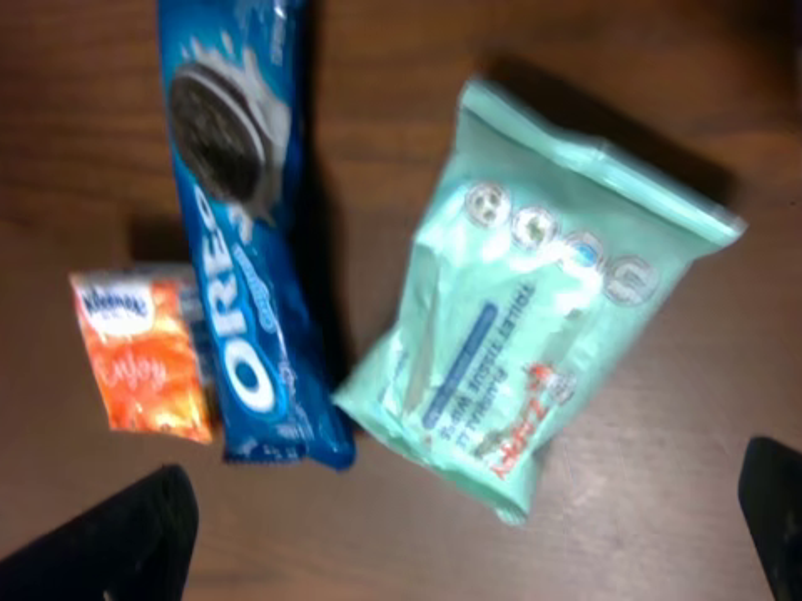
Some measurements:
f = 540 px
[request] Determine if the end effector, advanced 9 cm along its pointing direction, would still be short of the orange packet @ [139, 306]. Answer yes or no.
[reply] Yes
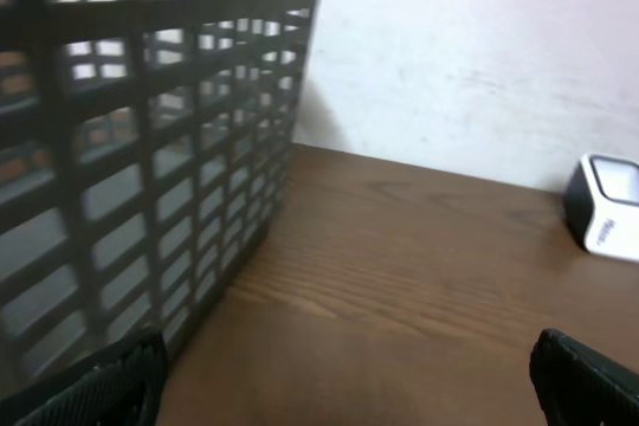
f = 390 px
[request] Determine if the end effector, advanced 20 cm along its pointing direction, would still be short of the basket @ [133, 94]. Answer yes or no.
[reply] No
